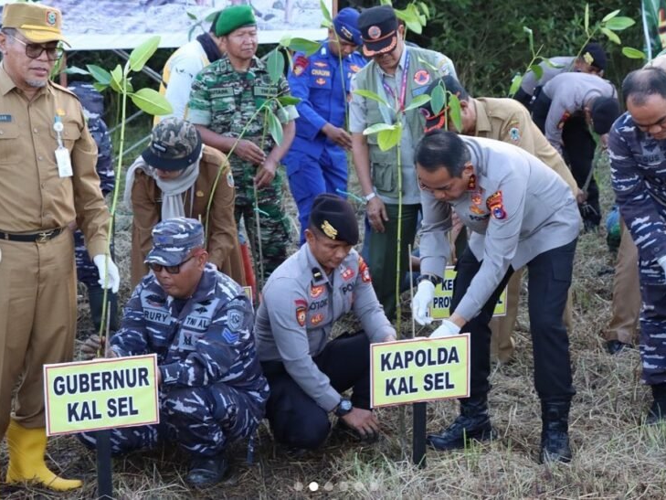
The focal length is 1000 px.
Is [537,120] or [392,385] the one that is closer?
[392,385]

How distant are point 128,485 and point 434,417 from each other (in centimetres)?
135

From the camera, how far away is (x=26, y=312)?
138 inches

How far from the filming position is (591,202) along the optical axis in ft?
22.9

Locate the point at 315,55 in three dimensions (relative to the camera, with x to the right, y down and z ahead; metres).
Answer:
(-0.10, -1.11, 5.70)

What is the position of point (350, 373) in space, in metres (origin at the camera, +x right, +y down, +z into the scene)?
(0.07, 0.51, 4.15)

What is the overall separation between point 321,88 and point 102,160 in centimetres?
145

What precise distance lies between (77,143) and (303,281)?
98 centimetres

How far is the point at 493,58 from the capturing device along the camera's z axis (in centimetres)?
1025

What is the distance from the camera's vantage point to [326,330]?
4.00 meters

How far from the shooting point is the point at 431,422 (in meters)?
4.24

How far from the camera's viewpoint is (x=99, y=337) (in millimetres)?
3621

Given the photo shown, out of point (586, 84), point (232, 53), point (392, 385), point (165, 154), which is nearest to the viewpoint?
point (392, 385)

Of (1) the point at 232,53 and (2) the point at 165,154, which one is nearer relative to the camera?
(2) the point at 165,154

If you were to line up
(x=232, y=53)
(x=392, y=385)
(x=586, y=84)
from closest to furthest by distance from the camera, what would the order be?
(x=392, y=385), (x=232, y=53), (x=586, y=84)

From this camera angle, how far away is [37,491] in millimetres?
3660

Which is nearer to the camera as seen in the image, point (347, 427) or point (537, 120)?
point (347, 427)

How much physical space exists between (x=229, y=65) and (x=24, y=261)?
68.1 inches

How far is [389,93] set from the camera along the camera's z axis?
15.7 feet

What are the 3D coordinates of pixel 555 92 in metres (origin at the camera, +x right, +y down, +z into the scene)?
(1.41, -1.00, 6.31)

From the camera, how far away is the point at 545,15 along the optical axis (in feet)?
34.0

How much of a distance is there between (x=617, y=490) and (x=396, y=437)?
3.04 ft

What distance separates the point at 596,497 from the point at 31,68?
2.45 m
